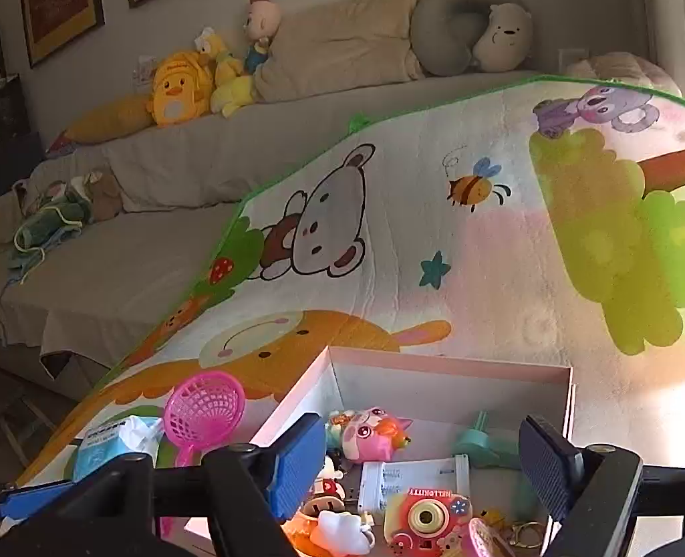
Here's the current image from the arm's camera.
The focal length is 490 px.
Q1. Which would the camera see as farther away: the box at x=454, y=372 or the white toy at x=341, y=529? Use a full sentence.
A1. Depth comparison of the box at x=454, y=372 and the white toy at x=341, y=529: the farther is the box.

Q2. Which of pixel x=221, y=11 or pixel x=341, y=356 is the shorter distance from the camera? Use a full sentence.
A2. Looking at pixel x=221, y=11 and pixel x=341, y=356, what sits nearer the lens is pixel x=341, y=356.

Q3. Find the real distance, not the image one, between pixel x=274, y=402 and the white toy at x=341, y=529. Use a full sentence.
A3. The direct distance between pixel x=274, y=402 and the white toy at x=341, y=529 works out to 21.3 centimetres.

